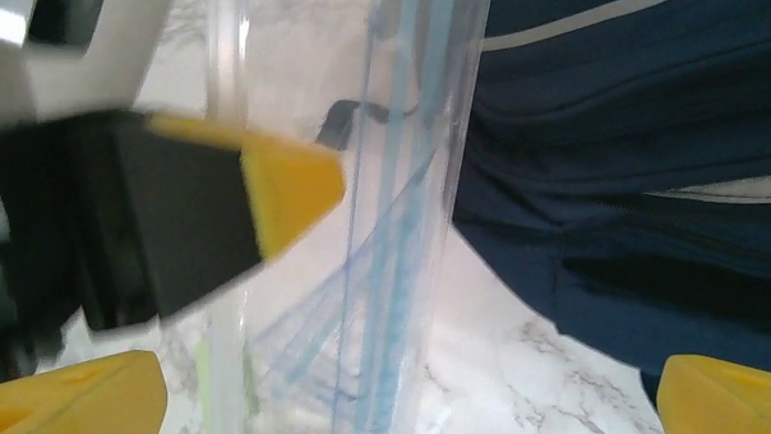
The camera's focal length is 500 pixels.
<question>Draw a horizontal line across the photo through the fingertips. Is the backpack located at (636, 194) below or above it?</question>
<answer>above</answer>
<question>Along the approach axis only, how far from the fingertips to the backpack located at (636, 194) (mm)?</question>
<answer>approximately 103 mm</answer>
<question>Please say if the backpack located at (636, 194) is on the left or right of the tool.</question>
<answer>right</answer>
